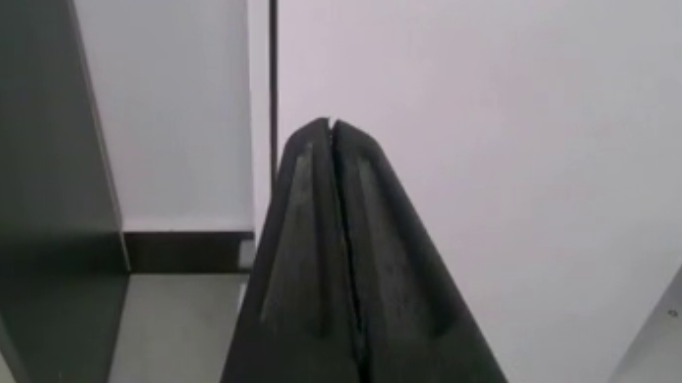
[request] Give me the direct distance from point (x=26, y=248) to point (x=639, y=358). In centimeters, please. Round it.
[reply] 51 centimeters
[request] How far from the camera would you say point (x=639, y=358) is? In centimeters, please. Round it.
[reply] 58 centimeters
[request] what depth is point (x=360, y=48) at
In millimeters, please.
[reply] 290 millimeters
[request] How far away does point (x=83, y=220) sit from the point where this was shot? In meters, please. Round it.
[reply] 0.57 meters
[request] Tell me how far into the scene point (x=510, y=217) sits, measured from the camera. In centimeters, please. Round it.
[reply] 37 centimeters
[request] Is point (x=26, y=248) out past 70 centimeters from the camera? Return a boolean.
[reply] False
